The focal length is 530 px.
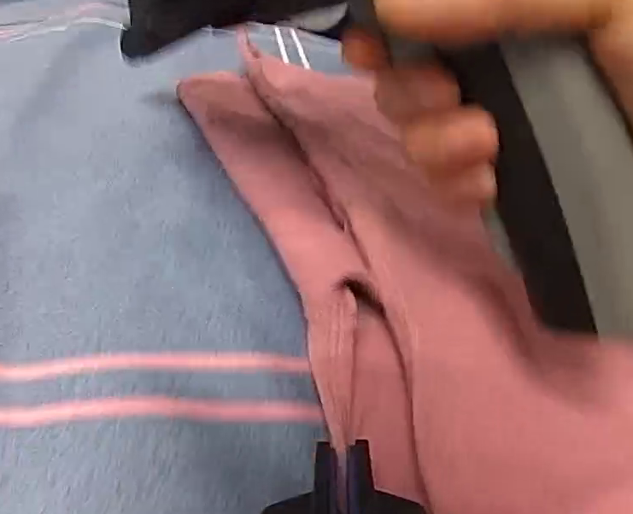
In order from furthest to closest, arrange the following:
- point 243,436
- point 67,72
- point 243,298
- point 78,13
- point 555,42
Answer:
point 78,13 > point 67,72 > point 243,298 > point 243,436 > point 555,42

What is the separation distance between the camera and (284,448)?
123mm

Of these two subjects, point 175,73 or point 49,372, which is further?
point 175,73

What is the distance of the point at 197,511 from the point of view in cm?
10.6

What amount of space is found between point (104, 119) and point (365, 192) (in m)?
0.12

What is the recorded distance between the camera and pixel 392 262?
0.599 feet

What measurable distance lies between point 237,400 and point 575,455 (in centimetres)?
10.9

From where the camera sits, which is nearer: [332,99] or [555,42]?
[555,42]

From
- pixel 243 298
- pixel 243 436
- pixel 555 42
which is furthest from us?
pixel 243 298

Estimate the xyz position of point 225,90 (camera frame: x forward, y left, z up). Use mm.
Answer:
(249, 45, 83)

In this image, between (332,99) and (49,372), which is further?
(332,99)

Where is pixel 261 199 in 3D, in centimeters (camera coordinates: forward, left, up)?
(18.7, 2.0, 2.1)

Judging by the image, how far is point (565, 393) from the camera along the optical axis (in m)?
0.16

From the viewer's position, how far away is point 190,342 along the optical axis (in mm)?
141

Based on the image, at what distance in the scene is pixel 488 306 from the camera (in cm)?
18.3

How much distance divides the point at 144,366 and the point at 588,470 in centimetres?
13.9

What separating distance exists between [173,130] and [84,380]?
13.2 centimetres

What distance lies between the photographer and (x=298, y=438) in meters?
0.13

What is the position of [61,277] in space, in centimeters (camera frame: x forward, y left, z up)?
(14.7, 7.8, -0.4)

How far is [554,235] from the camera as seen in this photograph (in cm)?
11.5

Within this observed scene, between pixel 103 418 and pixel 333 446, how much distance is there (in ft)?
0.19

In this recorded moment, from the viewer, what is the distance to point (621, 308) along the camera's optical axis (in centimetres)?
10.8

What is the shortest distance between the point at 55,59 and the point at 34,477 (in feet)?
0.82
